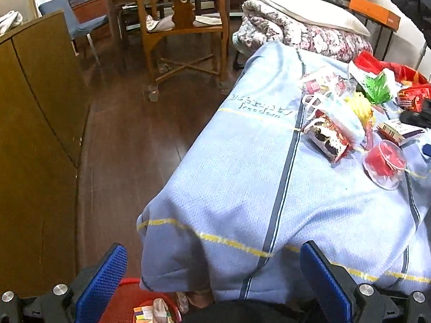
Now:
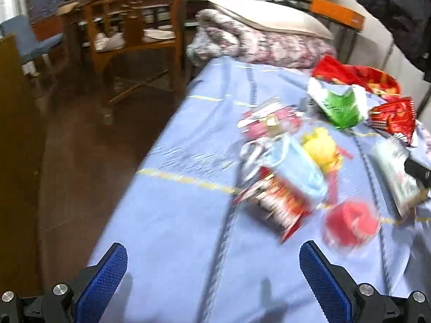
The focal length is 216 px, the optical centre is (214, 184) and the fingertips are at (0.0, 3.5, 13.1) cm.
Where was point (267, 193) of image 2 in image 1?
[323, 126]
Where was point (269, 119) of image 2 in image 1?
[322, 81]
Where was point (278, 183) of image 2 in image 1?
[330, 121]
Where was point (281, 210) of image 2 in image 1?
[334, 138]
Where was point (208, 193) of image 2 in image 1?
[276, 129]
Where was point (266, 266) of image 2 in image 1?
[324, 178]
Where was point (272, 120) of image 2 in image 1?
[324, 81]
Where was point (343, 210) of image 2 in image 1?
[378, 149]
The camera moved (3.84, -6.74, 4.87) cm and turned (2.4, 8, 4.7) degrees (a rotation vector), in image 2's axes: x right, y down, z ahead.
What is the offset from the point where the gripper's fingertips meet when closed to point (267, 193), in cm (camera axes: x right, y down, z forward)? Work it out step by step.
In image 1: (323, 126)
Lens distortion: too large to triangulate
Estimated depth: about 16.5 cm
Right of the camera = (x - centre x) * depth / focal length = (267 - 214) * 16.5 / 216 = 4.0 cm
Down from the camera = (y - centre y) * depth / focal length = (193 - 184) * 16.5 / 216 = 0.7 cm
From the fingertips = (right, down, depth) - fingertips = (4.0, 0.7, 16.5) - (0.0, 3.5, 13.1) = (4.0, -2.8, 3.4) cm
Between the fingers? no
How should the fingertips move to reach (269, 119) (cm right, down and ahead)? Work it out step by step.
In image 1: (322, 81)
Lens distortion: too large to triangulate
Estimated depth: about 19.6 cm
Right of the camera: about 5.3 cm
Down from the camera: about -6.3 cm
From the fingertips = (right, down, depth) - fingertips = (5.3, -6.3, 19.6) - (0.0, 3.5, 13.1) = (5.3, -9.8, 6.5) cm
Between the fingers? no
